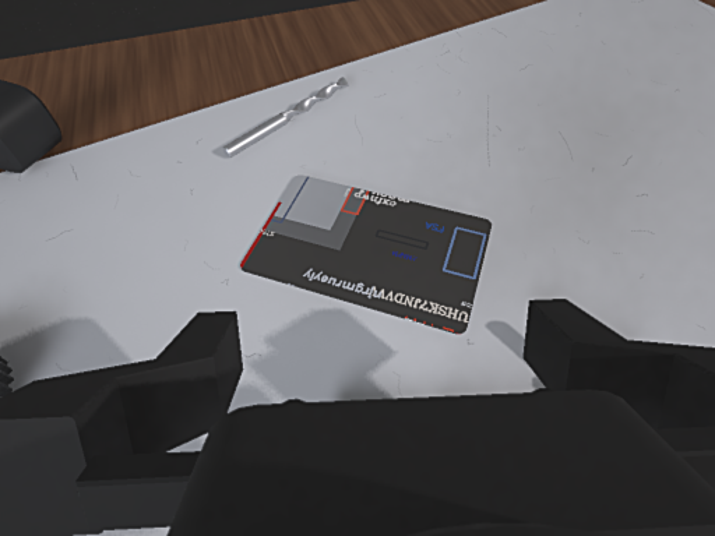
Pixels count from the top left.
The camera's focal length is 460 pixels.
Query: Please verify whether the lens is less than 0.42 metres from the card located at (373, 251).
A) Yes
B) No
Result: A
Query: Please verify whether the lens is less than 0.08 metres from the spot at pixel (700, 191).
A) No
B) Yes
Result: A
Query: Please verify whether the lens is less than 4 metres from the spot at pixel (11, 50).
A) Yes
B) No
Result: A
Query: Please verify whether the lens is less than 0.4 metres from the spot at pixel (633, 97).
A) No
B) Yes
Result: B
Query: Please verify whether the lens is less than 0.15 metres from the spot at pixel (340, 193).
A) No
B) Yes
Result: A
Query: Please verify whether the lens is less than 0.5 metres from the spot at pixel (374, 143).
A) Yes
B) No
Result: A
